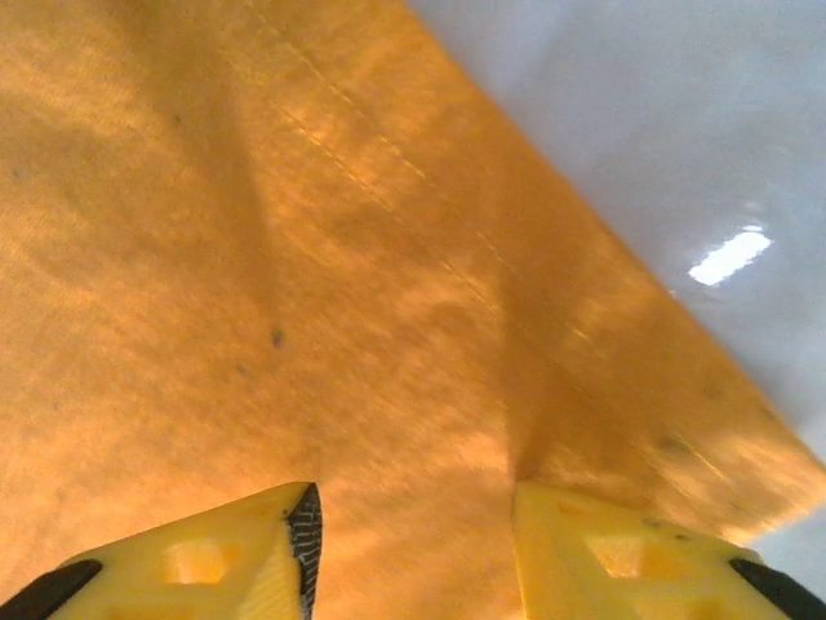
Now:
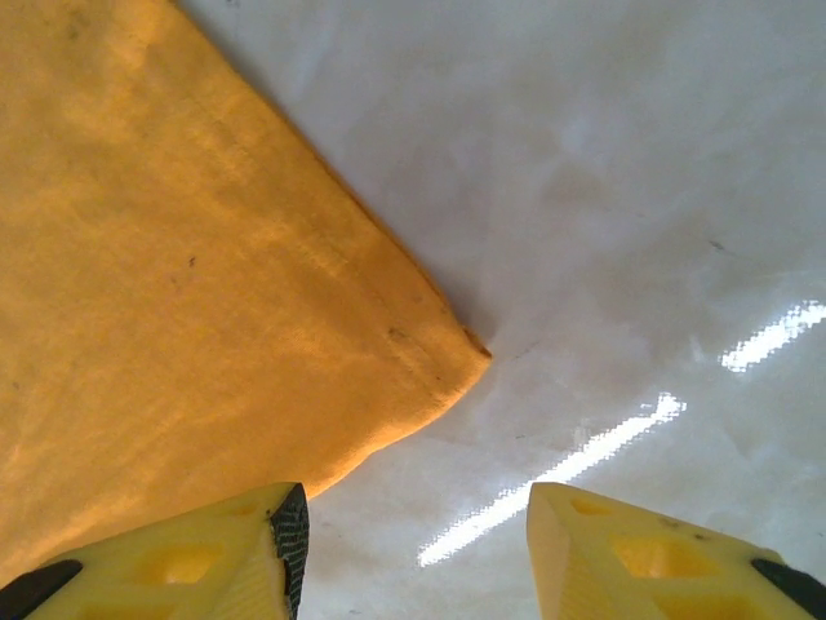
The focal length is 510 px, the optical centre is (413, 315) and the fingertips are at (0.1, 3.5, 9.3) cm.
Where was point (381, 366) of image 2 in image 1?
[633, 489]
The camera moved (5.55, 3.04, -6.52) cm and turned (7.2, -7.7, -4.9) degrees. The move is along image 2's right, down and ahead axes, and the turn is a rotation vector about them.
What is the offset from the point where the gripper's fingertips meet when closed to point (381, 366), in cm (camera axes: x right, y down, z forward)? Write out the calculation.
In image 1: (633, 489)
Lens distortion: small
Without the rotation = (633, 489) rotated by (-7.2, 7.7, 4.9) degrees = (715, 604)
Shift in x = 715 - 381 = 334 px
Pixels from centre = 715 - 413 = 302 px
Depth = (focal length * move right - pixels from centre * move ahead) / shift = (510 * 5.55 - 302 * (-6.52)) / 334 = (2830.5 - (-1969.04)) / 334 = 4799.54 / 334 = 14.4 cm
Right of the camera = (x - centre x) * depth / focal length = (381 - 413) * 14.4 / 510 = -0.9 cm
Down from the camera = (y - centre y) * depth / focal length = (366 - 315) * 14.4 / 510 = 1.4 cm
From the fingertips = (right, down, depth) - fingertips = (-0.9, 1.4, 14.4) - (0.1, 3.5, 9.3) = (-1.0, -2.1, 5.1) cm
Between the fingers? no
